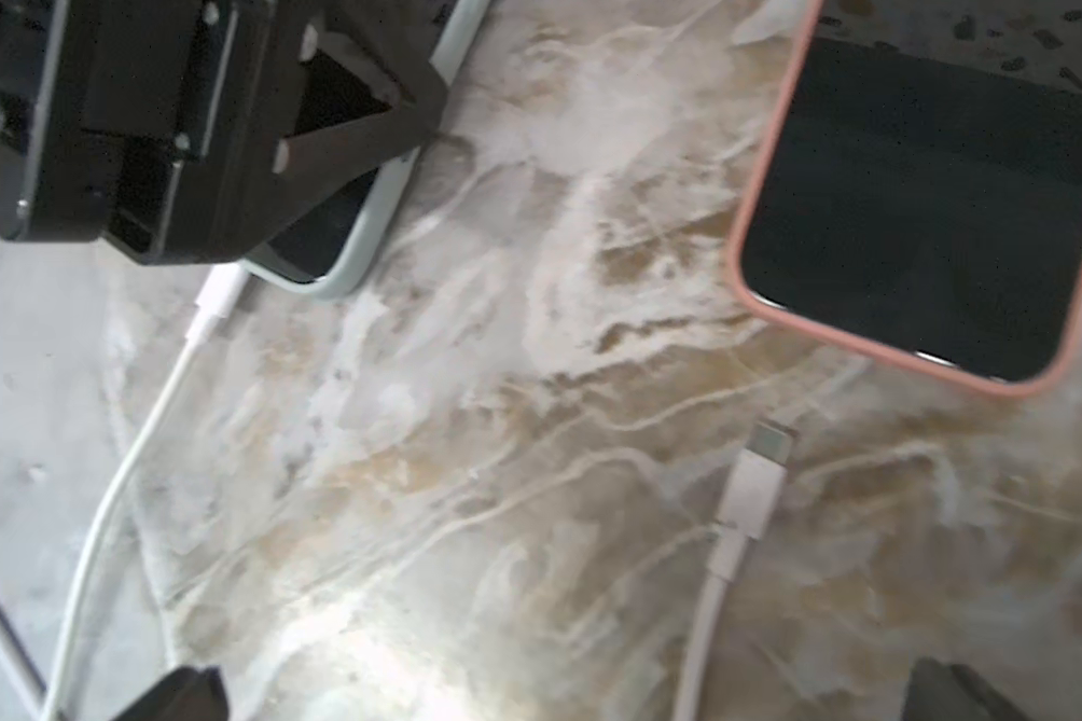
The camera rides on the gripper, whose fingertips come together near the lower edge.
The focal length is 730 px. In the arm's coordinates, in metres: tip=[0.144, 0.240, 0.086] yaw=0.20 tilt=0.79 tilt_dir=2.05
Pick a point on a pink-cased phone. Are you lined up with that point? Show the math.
Pink-cased phone: pixel (887, 354)
Spot straight below the gripper: (665, 626)
Gap right in the image ≈ 0.052 m
Gap up in the image ≈ 0.055 m
Image right, in the arm's axes = (cos(yaw), sin(yaw)) = (cos(0.20), sin(0.20)) = (0.980, 0.199)
Image up, in the arm's axes = (-sin(yaw), cos(yaw)) = (-0.199, 0.980)
Move = gap right × image right + gap up × image up = 0.052 × (0.980, 0.199) + 0.055 × (-0.199, 0.980) = (0.040, 0.064) m
New position = tip + move = (0.144, 0.240) + (0.040, 0.064) = (0.184, 0.304) m
Distance to move = √(0.040² + 0.064²) = 0.075 m
Lined up (within 0.02 m)? 0.075 ≥ 0.02, so no
